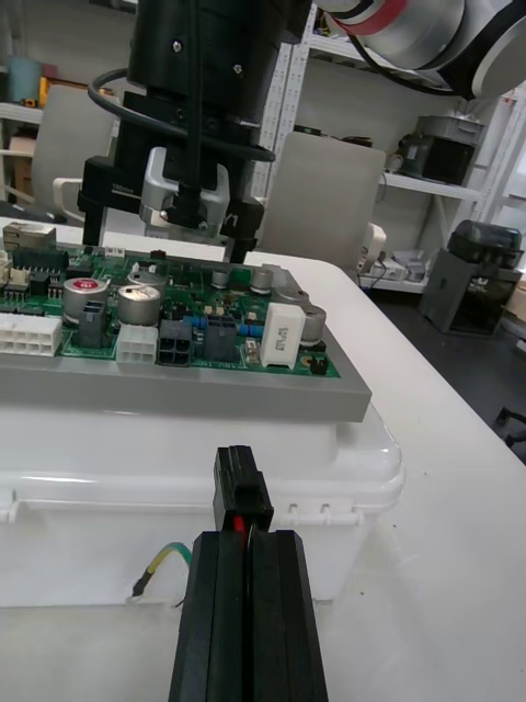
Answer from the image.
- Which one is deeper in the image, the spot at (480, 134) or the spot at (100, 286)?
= spot at (480, 134)
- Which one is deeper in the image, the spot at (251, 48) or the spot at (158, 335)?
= spot at (251, 48)
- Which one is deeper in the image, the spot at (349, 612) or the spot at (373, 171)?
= spot at (373, 171)
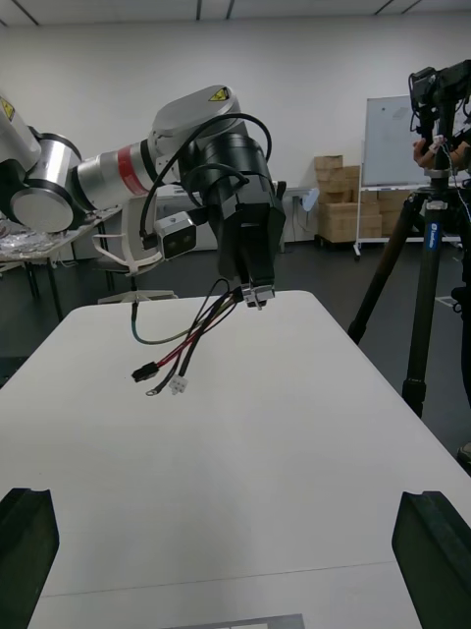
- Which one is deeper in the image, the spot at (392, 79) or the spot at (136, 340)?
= spot at (392, 79)
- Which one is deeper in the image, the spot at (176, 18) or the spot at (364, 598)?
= spot at (176, 18)
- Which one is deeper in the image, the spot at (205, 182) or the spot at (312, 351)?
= spot at (312, 351)
